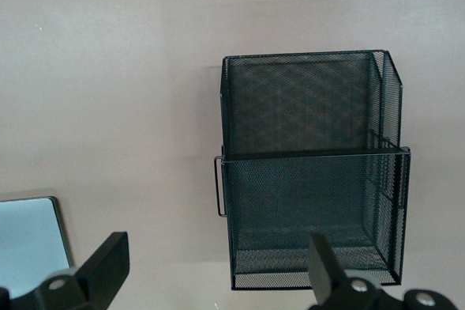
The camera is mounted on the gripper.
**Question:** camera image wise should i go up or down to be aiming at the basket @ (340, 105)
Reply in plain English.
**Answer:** In the wrist camera image, pointing straight at the basket requires the gripper to move up.

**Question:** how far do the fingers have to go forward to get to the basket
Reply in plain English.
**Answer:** Along where the gripper points, the separation between its tips and the basket is 377 millimeters.

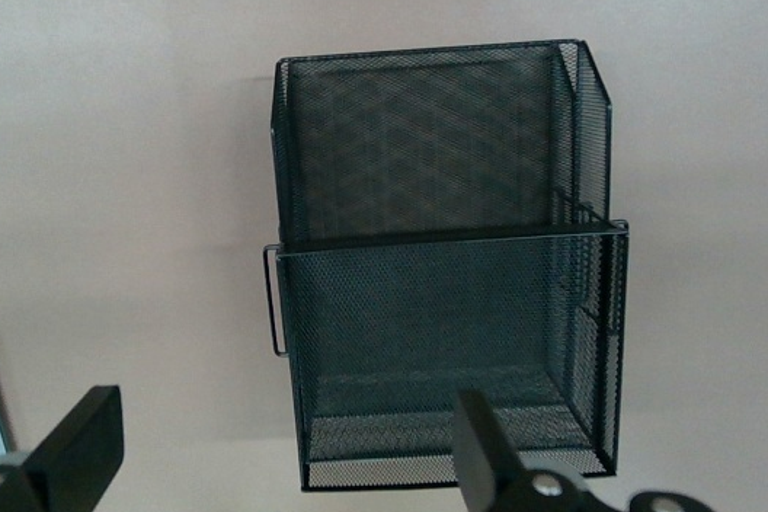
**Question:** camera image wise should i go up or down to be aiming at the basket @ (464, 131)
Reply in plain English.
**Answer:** In the wrist camera image, pointing straight at the basket requires the gripper to move up.

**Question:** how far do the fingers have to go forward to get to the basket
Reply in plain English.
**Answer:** Along where the gripper points, the separation between its tips and the basket is 371 millimeters.

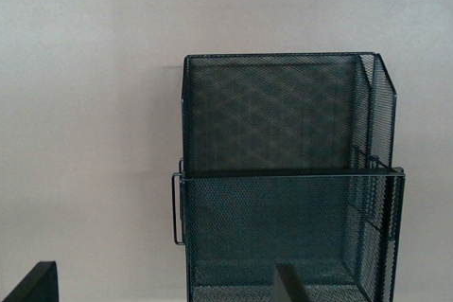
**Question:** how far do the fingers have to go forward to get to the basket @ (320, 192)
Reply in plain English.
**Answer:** Along where the gripper points, the separation between its tips and the basket is 389 millimeters.

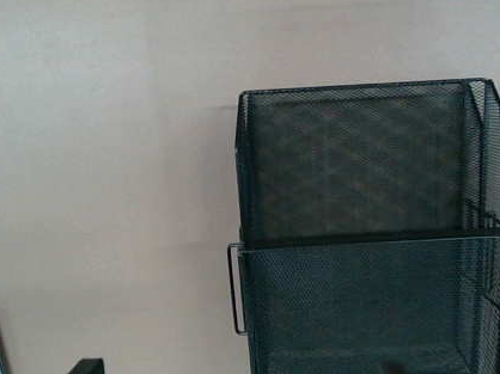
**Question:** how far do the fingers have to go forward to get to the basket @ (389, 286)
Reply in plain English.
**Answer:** Along where the gripper points, the separation between its tips and the basket is 388 millimeters.

